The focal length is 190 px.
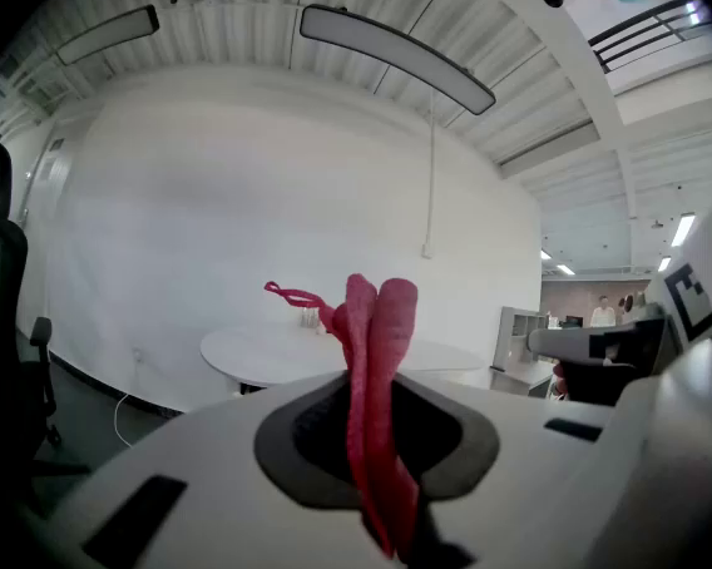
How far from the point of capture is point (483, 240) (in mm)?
1310

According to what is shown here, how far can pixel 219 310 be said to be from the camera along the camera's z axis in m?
0.83

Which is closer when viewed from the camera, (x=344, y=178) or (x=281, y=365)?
(x=281, y=365)

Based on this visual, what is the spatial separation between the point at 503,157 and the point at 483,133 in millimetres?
379

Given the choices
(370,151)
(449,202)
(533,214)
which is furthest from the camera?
(533,214)

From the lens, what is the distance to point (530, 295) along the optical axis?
154.0cm

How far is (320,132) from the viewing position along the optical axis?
0.94 meters

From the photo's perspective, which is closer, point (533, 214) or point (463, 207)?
point (463, 207)

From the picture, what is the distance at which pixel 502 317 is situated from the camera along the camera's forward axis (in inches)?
53.73

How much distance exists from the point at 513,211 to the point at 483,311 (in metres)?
1.11

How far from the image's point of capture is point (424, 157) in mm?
1149

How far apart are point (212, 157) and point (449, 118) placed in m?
1.69

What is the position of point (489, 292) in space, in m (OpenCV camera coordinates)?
(1.082, 0.072, 1.332)

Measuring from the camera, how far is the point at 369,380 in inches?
3.17

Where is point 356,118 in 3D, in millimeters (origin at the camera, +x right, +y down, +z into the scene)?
(-9, -1094, 1000)

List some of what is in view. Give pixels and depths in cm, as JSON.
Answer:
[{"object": "cloth", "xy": [375, 385], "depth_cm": 7.9}]

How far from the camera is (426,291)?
1157 mm

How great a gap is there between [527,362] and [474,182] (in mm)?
1812
